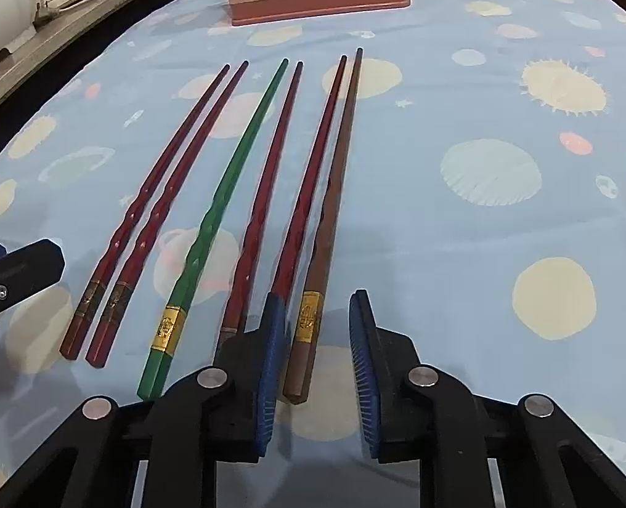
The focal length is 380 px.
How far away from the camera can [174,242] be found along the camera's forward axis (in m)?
0.172

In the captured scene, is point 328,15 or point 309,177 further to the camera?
point 328,15

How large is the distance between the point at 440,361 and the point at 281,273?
0.068 meters

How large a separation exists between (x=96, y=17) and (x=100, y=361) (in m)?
0.455

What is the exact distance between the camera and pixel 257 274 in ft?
0.501

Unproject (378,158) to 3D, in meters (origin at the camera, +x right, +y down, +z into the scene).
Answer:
(0.032, -0.046, 0.180)

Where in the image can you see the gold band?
[308, 318]

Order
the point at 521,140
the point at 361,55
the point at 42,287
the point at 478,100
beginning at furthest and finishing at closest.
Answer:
the point at 361,55
the point at 478,100
the point at 521,140
the point at 42,287

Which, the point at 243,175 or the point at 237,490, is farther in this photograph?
the point at 243,175

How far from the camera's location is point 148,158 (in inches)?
8.59

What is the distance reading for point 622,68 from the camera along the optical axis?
7.69 inches

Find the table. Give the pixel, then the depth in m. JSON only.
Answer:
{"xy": [594, 192], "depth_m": 0.142}

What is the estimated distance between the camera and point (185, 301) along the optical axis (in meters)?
0.148

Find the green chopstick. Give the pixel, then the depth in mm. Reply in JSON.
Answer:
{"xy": [220, 202], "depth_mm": 178}

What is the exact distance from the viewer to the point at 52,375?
13.8 cm

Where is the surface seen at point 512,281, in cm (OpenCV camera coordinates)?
(7.4, 1.2, 12.9)

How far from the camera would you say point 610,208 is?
0.444ft

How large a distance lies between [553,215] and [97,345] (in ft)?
0.666

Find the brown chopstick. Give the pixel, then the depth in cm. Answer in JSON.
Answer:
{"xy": [326, 229], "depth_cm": 15.7}

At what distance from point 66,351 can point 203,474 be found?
0.126 m

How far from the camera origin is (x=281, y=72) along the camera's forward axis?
0.810 ft
